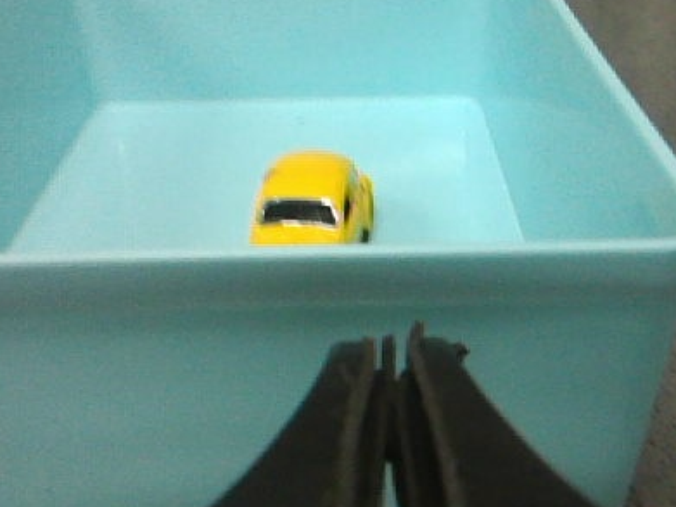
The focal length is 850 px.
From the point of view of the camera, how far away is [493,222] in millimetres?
372

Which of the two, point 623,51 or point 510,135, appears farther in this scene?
point 623,51

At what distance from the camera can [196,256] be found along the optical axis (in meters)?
0.177

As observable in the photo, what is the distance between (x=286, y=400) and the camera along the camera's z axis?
203 millimetres

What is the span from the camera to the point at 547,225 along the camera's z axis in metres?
0.319

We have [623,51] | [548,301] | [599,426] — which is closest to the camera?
[548,301]

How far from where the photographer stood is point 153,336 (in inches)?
7.51

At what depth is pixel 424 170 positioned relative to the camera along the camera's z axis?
415 millimetres

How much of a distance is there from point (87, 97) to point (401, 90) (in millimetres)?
174

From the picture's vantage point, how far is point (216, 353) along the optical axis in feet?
0.636

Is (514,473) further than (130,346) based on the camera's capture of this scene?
No

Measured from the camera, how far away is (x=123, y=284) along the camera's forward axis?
0.594 ft

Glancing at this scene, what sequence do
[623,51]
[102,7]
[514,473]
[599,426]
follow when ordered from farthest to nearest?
[623,51], [102,7], [599,426], [514,473]

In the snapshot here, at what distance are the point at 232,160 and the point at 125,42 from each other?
101 millimetres

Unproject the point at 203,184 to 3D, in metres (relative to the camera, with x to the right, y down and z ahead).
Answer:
(-0.065, -0.034, 0.413)

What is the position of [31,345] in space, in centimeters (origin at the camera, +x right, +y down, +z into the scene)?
(-6.7, 2.0, 19.3)

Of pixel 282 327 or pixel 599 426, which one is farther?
pixel 599 426

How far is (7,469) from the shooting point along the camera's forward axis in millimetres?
218

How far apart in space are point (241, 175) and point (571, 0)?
36.2cm

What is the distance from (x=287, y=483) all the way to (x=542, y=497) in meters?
0.023

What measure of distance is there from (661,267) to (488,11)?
0.299 meters

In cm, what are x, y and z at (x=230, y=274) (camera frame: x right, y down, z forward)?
(-2.2, 0.4, 17.9)

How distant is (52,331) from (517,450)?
130 mm
